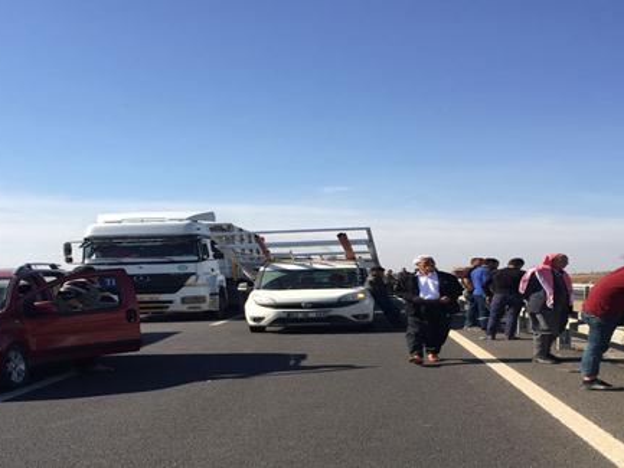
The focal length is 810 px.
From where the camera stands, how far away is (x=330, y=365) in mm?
10435

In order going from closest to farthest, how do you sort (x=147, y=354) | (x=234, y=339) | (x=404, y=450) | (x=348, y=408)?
(x=404, y=450) < (x=348, y=408) < (x=147, y=354) < (x=234, y=339)

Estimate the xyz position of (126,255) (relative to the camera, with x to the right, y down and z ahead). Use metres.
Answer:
(-4.58, 0.53, 20.24)

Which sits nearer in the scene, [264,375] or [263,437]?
[263,437]

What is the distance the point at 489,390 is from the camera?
26.9 ft

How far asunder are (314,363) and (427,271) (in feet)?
6.24

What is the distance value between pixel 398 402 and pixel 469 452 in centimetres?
205

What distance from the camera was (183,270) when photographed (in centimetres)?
1996

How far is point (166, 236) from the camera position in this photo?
2027 centimetres

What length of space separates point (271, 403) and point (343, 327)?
375 inches

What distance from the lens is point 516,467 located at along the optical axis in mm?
5139

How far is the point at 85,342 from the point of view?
9.76 meters

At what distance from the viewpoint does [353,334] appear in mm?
15155

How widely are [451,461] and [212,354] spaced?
7.04m

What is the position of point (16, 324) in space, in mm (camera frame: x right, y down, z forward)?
(-3165, 974, 8834)

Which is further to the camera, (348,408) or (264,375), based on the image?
(264,375)

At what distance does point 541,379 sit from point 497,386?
2.53 ft

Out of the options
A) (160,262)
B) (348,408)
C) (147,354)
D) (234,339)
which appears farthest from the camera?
(160,262)

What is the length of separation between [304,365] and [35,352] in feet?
10.8

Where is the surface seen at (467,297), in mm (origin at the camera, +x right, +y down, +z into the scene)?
(3212, 1310, 16723)

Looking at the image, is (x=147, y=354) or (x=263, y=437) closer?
(x=263, y=437)

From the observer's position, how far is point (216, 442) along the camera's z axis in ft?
19.5

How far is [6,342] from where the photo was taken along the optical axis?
8.53m
